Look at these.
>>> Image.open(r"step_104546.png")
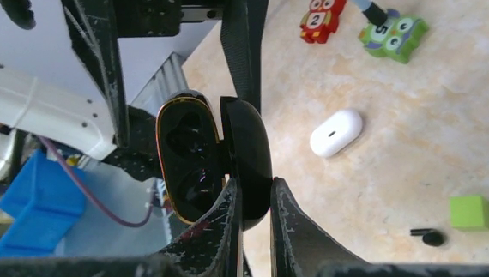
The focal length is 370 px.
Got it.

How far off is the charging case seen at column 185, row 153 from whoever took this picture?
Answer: 148 mm
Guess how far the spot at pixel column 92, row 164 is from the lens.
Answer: 907 mm
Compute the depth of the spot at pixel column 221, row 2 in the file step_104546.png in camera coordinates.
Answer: 207 mm
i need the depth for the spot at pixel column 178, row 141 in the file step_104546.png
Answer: 148 mm
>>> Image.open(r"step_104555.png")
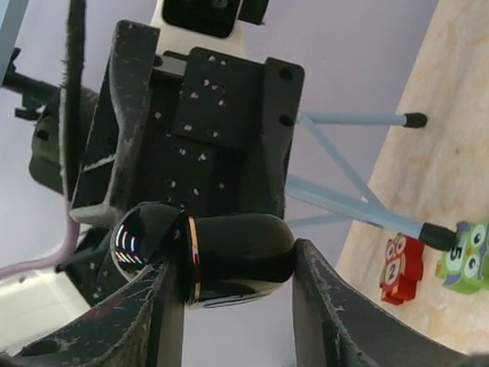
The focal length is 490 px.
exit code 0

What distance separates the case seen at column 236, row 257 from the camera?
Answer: 124 mm
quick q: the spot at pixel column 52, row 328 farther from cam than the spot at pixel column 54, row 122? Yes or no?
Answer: yes
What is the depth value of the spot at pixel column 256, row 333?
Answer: 811 mm
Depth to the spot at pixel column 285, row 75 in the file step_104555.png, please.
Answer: 254 mm
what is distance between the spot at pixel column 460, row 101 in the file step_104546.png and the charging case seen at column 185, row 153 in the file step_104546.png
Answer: 306 mm
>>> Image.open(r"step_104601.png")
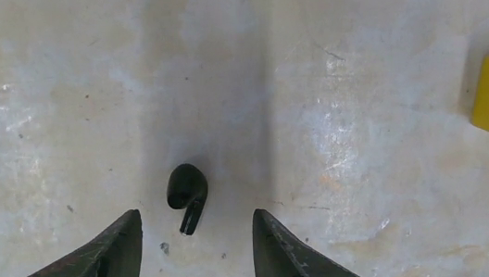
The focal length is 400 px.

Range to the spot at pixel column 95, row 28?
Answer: 147 mm
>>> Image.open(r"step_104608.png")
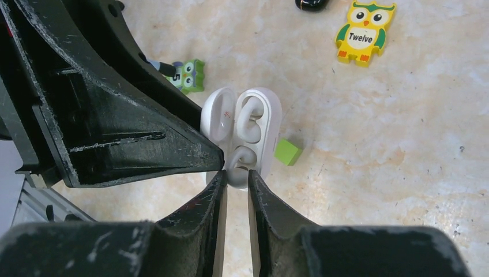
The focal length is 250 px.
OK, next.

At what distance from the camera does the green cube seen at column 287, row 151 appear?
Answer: 302 mm
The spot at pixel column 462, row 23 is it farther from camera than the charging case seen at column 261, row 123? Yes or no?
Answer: yes
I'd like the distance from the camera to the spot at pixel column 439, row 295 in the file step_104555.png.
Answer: 415 mm
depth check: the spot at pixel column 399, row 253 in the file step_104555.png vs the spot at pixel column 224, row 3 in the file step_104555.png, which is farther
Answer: the spot at pixel column 399, row 253 in the file step_104555.png
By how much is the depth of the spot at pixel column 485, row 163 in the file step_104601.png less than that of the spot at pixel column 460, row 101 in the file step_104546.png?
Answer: 181 mm
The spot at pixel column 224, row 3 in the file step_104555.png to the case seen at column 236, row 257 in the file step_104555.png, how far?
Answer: 187 mm
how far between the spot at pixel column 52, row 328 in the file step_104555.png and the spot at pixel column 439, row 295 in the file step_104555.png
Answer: 317 mm
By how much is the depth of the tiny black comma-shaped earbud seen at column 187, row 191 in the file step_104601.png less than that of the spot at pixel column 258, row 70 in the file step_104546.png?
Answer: 27 mm
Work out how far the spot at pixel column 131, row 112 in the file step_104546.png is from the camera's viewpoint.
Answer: 522 mm
